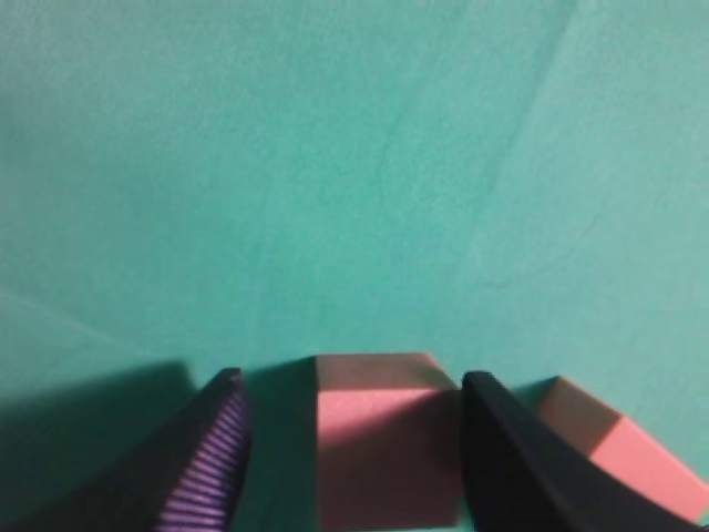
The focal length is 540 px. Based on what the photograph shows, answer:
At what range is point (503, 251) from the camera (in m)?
0.145

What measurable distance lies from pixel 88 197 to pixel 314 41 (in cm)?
6.8

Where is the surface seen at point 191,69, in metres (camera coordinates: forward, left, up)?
(0.135, 0.041, 0.044)

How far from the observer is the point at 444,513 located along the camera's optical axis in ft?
0.374

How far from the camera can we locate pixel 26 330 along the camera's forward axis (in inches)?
5.33

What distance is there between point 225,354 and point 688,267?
4.98 inches

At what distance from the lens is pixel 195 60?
0.135 meters

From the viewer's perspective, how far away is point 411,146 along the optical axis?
0.462 ft

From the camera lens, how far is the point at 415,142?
0.141 metres

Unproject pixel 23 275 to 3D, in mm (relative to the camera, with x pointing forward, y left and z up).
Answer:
(135, 82, -7)

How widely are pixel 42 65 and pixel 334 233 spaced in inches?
3.21

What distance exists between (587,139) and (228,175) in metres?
0.094

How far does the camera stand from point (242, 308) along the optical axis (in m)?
0.139

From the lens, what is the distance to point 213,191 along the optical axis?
137mm

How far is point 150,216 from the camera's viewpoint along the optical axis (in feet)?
0.448

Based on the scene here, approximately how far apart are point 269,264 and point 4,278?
64 millimetres

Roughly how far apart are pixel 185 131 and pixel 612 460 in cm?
12.5

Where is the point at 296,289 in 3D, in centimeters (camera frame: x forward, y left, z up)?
(14.0, 1.6, -1.1)
